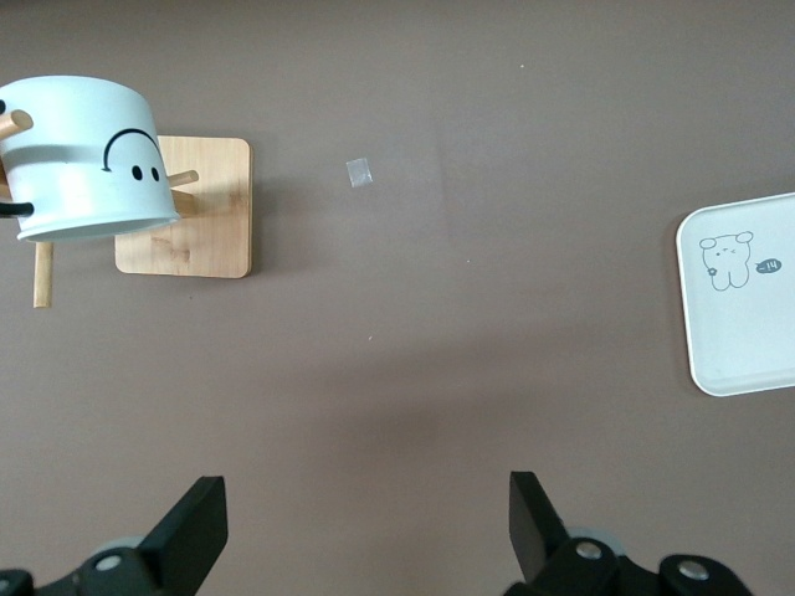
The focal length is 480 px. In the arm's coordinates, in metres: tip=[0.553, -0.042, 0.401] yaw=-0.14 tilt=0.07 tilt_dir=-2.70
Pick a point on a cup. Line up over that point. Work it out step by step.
Cup: pixel (87, 170)
Going straight down, the gripper lands at: (412, 313)
Offset right in the image ≈ -0.179 m
Offset up in the image ≈ 0.128 m
Image right, in the arm's axes = (cos(yaw), sin(yaw)) = (cos(-0.14), sin(-0.14)) = (0.990, -0.140)
Image up, in the arm's axes = (-sin(yaw), cos(yaw)) = (0.140, 0.990)
Move = offset right × image right + offset up × image up = -0.179 × (0.990, -0.140) + 0.128 × (0.140, 0.990) = (-0.159, 0.152) m
New position = tip + move = (0.553, -0.042) + (-0.159, 0.152) = (0.394, 0.110) m
Length of the move = √((-0.159)² + 0.152²) = 0.220 m
Lined up before moving (within 0.02 m)? 0.220 ≥ 0.02, so no
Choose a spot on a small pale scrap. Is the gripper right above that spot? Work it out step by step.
Small pale scrap: pixel (360, 174)
Going straight down, the gripper lands at: (412, 313)
Offset right in the image ≈ -0.057 m
Offset up in the image ≈ 0.162 m
Image right, in the arm's axes = (cos(yaw), sin(yaw)) = (cos(-0.14), sin(-0.14)) = (0.990, -0.140)
Image up, in the arm's axes = (-sin(yaw), cos(yaw)) = (0.140, 0.990)
Move = offset right × image right + offset up × image up = -0.057 × (0.990, -0.140) + 0.162 × (0.140, 0.990) = (-0.034, 0.168) m
New position = tip + move = (0.553, -0.042) + (-0.034, 0.168) = (0.519, 0.126) m
Length of the move = √((-0.034)² + 0.168²) = 0.171 m
Lined up (within 0.02 m)? 0.171 ≥ 0.02, so no
